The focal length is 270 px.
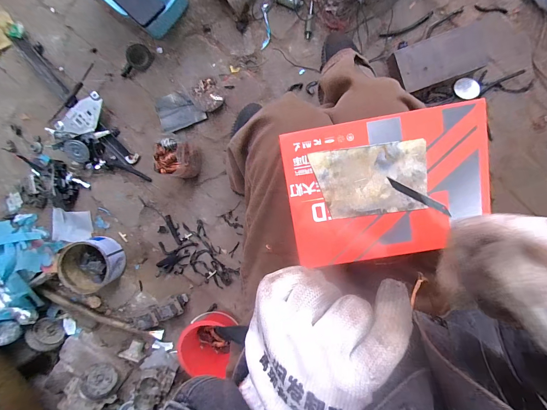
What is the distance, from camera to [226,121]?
82.1 centimetres

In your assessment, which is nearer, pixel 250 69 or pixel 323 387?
pixel 323 387

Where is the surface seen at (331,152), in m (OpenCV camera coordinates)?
(0.061, -0.055, 0.288)

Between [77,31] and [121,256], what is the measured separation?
698 mm

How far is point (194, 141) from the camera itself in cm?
82.6

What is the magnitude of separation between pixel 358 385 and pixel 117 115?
0.95 m

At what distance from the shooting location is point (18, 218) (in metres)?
0.89

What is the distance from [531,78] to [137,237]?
1.23m

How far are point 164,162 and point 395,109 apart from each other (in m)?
0.57

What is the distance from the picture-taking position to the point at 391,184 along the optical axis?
0.956ft

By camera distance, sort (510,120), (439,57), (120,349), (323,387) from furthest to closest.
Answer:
(120,349) > (510,120) > (439,57) > (323,387)

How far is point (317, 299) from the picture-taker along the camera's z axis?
0.16 metres

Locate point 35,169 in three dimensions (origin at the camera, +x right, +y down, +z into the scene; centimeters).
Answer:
(-74.5, -11.2, 85.7)

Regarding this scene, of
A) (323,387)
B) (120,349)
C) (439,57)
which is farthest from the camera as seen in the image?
(120,349)

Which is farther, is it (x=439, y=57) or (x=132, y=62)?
(x=132, y=62)

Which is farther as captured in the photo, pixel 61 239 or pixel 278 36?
pixel 61 239

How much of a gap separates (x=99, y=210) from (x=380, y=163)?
900 mm

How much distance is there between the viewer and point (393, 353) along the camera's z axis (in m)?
0.14

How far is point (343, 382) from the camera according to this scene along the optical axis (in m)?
0.14

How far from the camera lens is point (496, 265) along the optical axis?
0.13 metres

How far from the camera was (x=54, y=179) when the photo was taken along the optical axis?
85.7cm

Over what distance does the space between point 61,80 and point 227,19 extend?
53.2 centimetres

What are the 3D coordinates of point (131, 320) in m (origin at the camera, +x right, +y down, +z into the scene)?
(-0.438, 0.354, 0.845)
